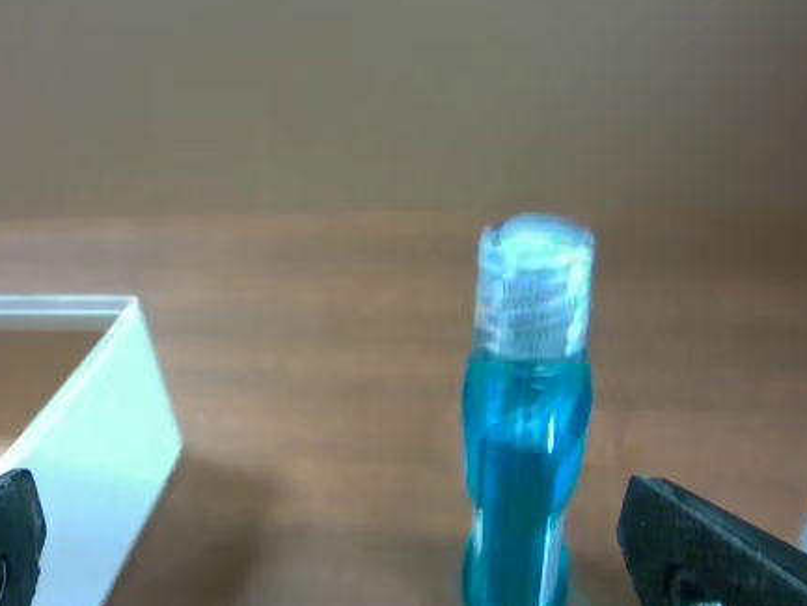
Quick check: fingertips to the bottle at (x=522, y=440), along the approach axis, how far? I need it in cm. Still 6.0 centimeters.
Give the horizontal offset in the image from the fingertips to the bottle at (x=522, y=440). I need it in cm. Looks like 4.8 centimeters right.
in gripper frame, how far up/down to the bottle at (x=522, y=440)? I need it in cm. The gripper should go 3.7 centimeters down.
